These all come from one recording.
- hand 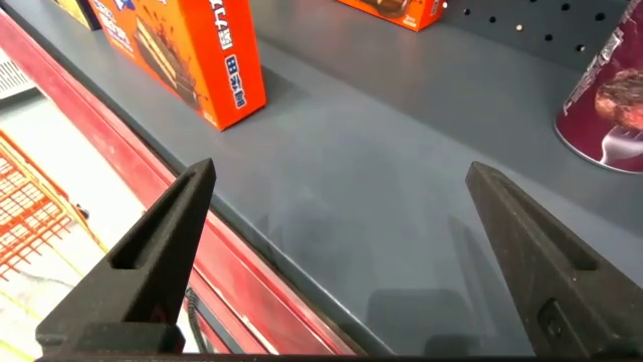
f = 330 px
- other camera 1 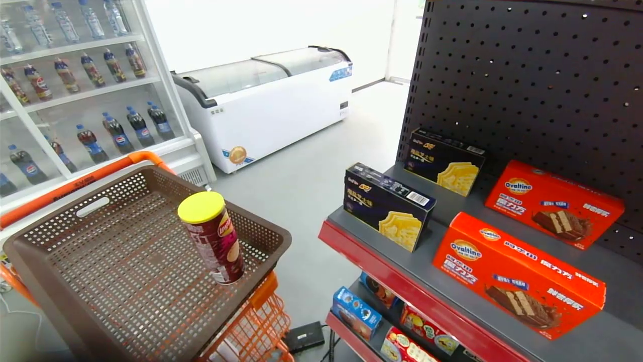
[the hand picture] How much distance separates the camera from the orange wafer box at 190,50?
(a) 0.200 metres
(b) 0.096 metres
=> (a)
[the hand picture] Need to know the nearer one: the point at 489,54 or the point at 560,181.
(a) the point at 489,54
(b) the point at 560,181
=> (b)
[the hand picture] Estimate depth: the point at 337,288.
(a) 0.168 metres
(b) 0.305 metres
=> (a)
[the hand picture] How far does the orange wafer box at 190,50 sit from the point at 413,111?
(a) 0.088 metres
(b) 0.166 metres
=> (b)
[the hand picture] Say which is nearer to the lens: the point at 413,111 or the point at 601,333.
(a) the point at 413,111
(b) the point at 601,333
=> (b)
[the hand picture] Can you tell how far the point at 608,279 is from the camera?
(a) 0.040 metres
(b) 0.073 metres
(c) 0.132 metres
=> (b)
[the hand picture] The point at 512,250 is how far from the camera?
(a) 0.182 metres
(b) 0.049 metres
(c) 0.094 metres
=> (c)
